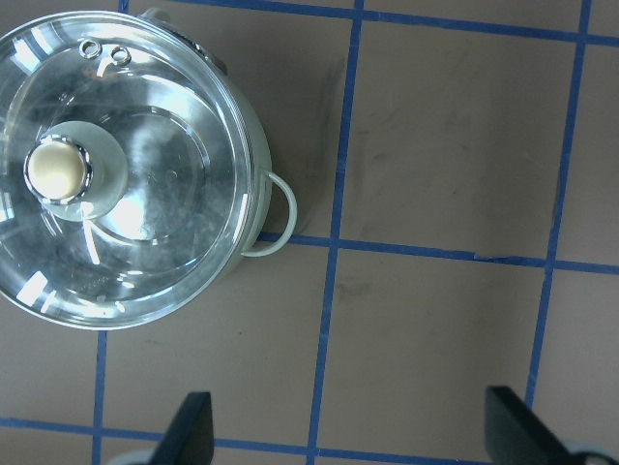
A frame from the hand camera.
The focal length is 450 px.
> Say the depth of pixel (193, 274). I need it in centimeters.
34.6 cm
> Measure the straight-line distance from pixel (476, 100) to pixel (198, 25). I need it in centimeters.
29.9 cm
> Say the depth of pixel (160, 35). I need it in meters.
0.336 m
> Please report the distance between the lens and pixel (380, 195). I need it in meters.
0.479 m
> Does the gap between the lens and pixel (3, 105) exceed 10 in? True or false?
true
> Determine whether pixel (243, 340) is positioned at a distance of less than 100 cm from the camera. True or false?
true
